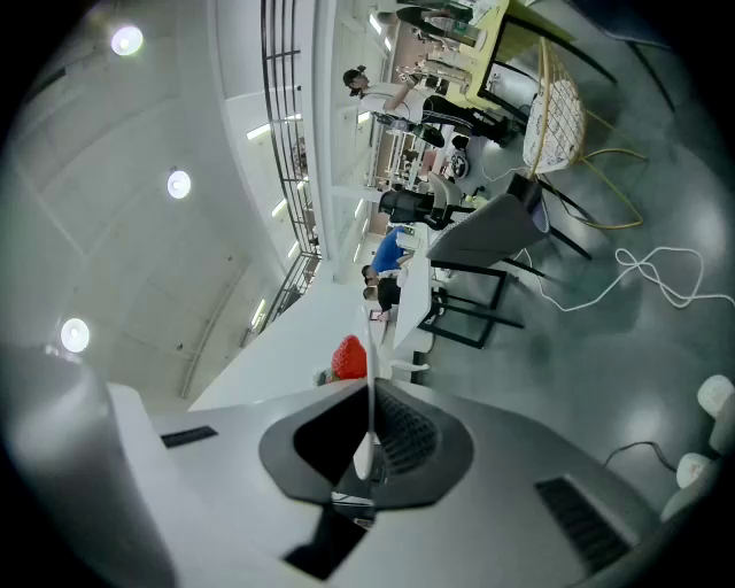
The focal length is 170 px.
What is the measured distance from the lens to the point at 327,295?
10.732 ft

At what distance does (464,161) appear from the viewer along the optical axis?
7.073 ft

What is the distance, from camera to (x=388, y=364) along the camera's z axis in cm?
232.9

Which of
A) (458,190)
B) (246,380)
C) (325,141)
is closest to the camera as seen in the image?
(458,190)

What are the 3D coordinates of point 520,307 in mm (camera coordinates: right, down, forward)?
(1074, 96, 1015)

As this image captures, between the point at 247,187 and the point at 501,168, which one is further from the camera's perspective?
the point at 247,187

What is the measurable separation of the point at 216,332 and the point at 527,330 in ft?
24.948

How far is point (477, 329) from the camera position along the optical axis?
1473mm

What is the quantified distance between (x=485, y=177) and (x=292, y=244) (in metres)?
8.514

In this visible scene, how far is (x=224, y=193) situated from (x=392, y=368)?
5800mm

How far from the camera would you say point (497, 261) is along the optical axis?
30.32 inches

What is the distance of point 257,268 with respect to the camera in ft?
20.688

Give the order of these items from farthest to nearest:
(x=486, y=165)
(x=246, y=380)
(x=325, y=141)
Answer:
(x=325, y=141) > (x=246, y=380) > (x=486, y=165)

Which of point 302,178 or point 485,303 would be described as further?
point 302,178

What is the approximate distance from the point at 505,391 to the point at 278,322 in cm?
319.1

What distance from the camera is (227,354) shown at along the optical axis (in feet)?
18.050

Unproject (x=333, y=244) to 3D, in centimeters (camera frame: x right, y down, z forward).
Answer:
(-110.0, -147.4, 495.5)

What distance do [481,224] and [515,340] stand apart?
97.5cm

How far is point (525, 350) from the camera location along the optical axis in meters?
0.880

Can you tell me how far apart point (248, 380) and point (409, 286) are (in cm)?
278.6

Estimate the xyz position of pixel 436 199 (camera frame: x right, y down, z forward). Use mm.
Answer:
(652, -935, 1530)

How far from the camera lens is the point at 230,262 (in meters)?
4.767

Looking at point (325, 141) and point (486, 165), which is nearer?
point (486, 165)
